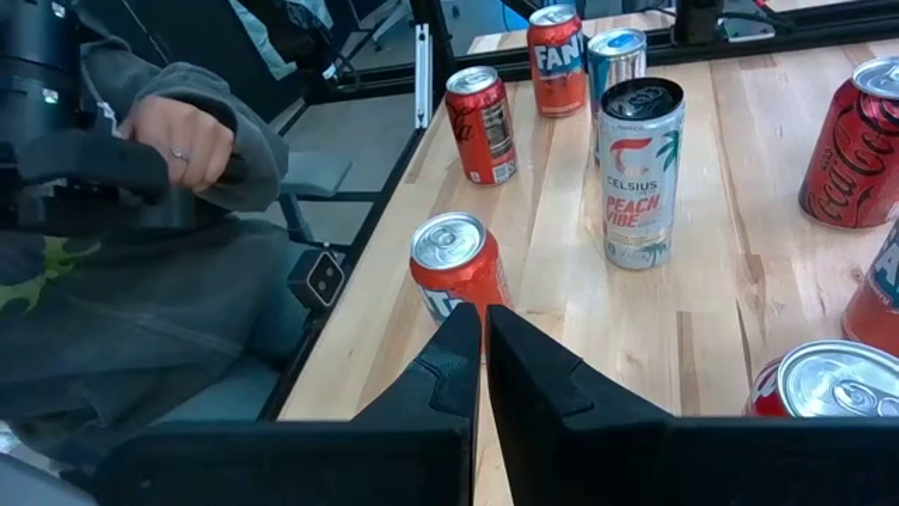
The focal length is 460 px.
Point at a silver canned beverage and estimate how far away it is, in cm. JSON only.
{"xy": [641, 104], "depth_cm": 31.5}
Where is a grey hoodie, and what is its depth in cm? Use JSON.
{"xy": [129, 308], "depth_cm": 47.0}
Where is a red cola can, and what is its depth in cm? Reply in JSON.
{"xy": [850, 184], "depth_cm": 34.6}
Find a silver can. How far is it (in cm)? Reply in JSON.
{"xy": [837, 374], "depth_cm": 19.3}
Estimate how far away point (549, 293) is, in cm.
41.4
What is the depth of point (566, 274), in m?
0.42
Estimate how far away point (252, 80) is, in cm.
268.2
